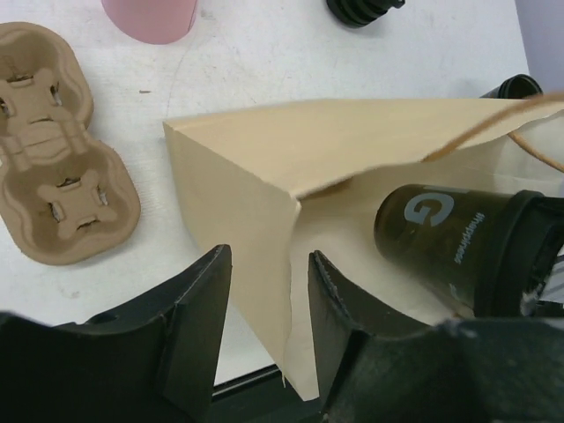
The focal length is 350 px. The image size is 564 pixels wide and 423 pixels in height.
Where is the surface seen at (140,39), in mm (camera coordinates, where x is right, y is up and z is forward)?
(-159, 200, 389)

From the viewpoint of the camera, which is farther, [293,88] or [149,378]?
[293,88]

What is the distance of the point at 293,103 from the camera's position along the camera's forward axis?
18.17 inches

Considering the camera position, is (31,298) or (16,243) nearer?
(16,243)

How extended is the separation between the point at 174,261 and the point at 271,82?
258mm

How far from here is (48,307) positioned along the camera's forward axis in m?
0.34

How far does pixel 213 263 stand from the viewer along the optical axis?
120mm

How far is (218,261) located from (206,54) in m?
0.37

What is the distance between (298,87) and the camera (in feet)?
1.53

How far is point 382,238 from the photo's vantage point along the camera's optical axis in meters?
0.28

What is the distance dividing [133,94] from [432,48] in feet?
1.57

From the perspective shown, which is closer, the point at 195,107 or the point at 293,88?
the point at 195,107

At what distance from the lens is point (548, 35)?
2.197 ft

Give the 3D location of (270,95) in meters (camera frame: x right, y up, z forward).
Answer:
(-0.012, 0.156, 0.451)

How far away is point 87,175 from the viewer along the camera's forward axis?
0.34 metres

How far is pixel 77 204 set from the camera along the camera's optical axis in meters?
0.34

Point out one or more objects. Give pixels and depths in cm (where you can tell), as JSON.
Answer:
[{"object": "coffee cup", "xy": [441, 233], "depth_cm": 21.7}, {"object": "paper bag", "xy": [238, 176]}]

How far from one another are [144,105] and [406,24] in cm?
43.2
